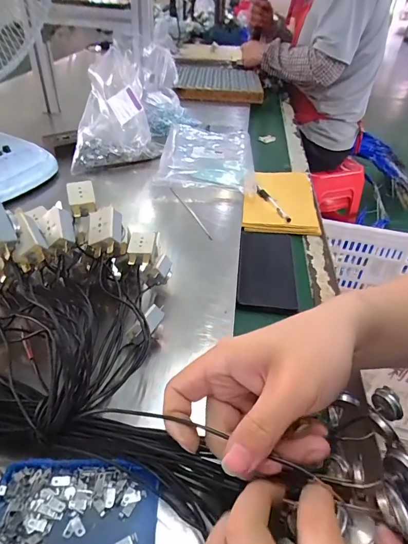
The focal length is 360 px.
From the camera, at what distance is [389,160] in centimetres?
242.2

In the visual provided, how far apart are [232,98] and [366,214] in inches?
40.01

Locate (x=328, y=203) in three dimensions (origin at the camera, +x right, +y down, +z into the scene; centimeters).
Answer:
(54.6, -29.8, 155.8)

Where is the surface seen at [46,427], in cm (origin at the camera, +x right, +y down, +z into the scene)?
(-11.6, 11.4, 26.2)

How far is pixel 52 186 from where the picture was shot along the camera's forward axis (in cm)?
67.0

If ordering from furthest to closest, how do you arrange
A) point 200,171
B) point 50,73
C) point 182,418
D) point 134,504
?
point 50,73
point 200,171
point 134,504
point 182,418

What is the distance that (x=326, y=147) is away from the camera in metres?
1.39

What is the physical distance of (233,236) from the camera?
0.55 metres

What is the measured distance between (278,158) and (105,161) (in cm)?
43.5

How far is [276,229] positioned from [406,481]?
16.76 inches

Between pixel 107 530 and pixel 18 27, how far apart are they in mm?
728

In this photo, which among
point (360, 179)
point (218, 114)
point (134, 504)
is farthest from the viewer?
point (360, 179)

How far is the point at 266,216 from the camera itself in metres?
0.61

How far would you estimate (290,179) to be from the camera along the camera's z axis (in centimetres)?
71.9

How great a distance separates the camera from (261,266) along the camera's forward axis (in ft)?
1.91

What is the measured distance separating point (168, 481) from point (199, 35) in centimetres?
242.6

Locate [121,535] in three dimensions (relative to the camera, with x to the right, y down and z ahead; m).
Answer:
(-0.057, 0.181, 0.244)

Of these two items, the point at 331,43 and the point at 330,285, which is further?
the point at 331,43

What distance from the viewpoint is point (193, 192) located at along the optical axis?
637 millimetres

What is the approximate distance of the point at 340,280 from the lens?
104.0 cm

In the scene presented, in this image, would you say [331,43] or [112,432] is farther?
[331,43]

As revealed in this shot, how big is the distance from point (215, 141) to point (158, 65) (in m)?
0.24
